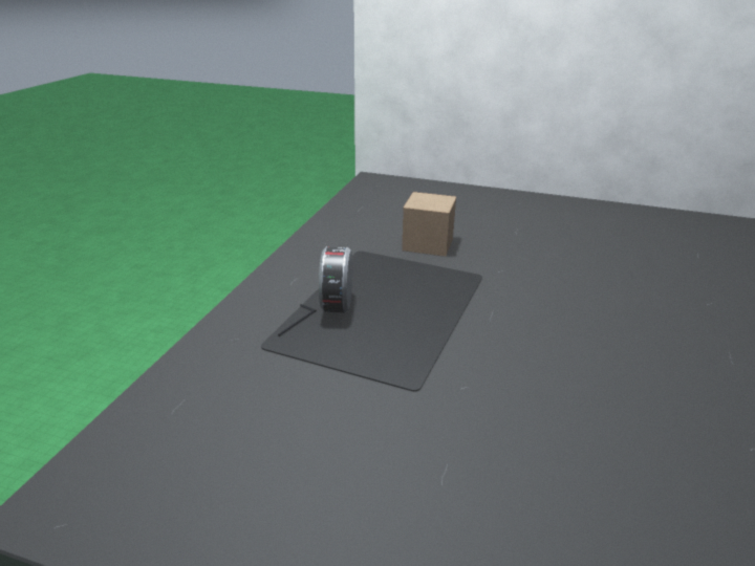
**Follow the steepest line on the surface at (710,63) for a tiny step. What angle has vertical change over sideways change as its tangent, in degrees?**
90

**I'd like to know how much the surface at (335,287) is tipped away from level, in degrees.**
75

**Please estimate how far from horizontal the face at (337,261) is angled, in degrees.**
28

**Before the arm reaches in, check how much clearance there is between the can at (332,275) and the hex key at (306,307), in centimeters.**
1

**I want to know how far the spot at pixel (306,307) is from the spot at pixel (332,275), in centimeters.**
8

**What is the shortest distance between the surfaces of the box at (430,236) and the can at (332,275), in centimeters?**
15

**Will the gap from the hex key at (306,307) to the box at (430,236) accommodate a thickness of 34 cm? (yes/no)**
no

